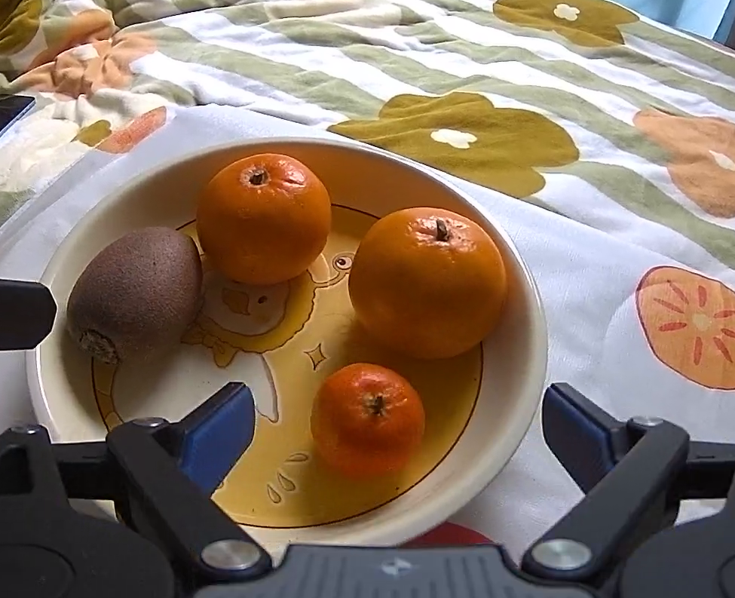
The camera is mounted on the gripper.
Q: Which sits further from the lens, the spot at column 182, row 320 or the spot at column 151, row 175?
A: The spot at column 151, row 175
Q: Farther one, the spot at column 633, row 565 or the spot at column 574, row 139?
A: The spot at column 574, row 139
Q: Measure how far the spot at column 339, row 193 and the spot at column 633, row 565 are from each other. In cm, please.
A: 23.9 cm
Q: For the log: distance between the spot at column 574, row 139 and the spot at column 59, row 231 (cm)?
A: 60.6 cm
